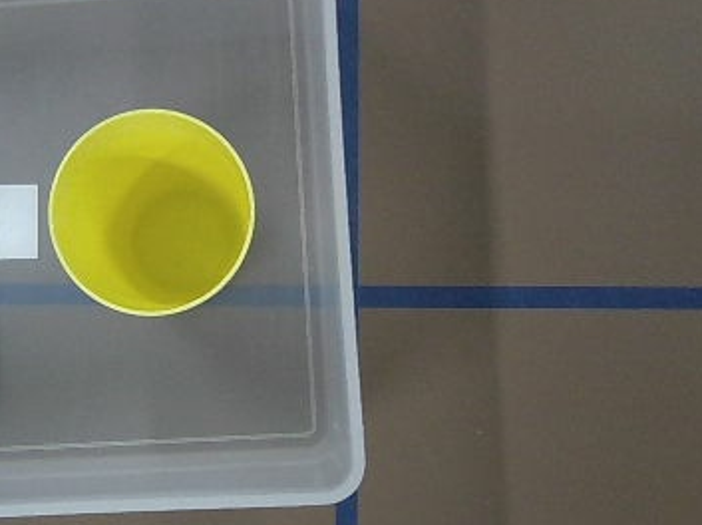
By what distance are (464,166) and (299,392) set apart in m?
0.126

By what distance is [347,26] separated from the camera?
43.3 cm

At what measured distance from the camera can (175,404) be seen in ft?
1.349

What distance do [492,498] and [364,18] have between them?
0.224 metres

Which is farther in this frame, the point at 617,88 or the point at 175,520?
the point at 617,88

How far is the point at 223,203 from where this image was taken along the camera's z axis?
0.411 meters

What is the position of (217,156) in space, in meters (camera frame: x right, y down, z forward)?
(-0.052, -0.041, 0.362)

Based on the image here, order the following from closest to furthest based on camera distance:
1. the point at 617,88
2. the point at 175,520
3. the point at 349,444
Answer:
the point at 349,444 < the point at 175,520 < the point at 617,88

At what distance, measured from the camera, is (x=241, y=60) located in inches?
16.92

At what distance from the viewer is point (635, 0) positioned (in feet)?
1.440

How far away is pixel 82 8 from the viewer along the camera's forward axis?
42.9cm

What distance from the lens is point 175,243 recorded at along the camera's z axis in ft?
1.365

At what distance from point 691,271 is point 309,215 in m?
0.171

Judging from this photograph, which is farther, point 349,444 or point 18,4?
point 18,4

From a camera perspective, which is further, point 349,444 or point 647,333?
point 647,333

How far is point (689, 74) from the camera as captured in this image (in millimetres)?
436

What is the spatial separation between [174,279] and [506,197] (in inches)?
6.05

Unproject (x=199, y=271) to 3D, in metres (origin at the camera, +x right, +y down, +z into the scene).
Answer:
(-0.068, 0.004, 0.415)

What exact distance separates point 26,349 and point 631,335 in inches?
10.73

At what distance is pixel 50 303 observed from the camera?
1.359 feet

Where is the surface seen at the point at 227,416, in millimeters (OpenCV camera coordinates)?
(-56, 70, 412)

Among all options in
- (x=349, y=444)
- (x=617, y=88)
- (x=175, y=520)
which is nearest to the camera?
(x=349, y=444)

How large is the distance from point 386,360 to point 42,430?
6.30 inches
